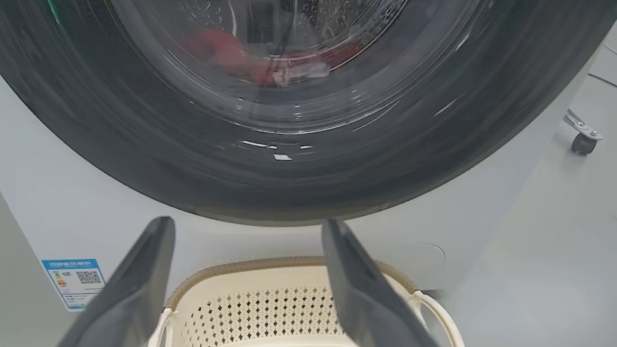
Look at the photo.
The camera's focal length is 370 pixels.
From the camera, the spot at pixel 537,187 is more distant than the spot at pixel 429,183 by 49.3 cm.
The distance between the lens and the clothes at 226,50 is 35.6 cm.
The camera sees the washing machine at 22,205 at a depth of 32.9 cm.
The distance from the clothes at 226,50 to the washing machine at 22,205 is 25.6 cm.
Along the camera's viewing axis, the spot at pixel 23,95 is 23.4 cm out.
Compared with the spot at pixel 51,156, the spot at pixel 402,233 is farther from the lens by 15.8 cm.
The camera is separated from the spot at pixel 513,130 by 32.5 cm.
